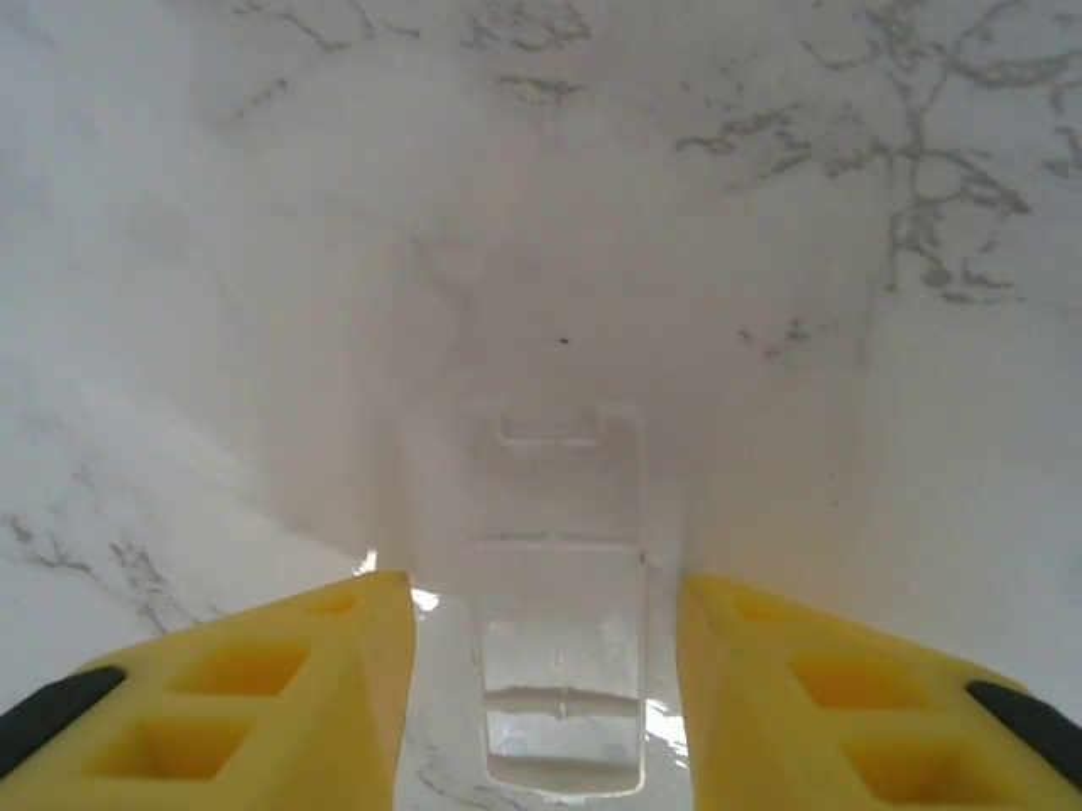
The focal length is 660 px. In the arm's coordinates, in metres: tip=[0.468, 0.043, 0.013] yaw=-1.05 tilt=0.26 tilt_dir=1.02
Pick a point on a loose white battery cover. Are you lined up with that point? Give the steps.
Loose white battery cover: pixel (558, 609)
Spot straight below the gripper: (546, 605)
Offset right in the image ≈ 0.002 m
Offset up in the image ≈ 0.000 m
Image right, in the arm's axes = (cos(yaw), sin(yaw)) = (cos(-1.05), sin(-1.05)) = (0.498, -0.867)
Image up, in the arm's axes = (-sin(yaw), cos(yaw)) = (0.867, 0.498)
Move = offset right × image right + offset up × image up = 0.002 × (0.498, -0.867) + 0.000 × (0.867, 0.498) = (0.001, -0.002) m
Goal = tip + move = (0.468, 0.043) + (0.001, -0.002) = (0.469, 0.041) m
Length of the move = √(0.001² + (-0.002)²) = 0.002 m
Lined up (within 0.02 m)? 0.002 < 0.02, so yes
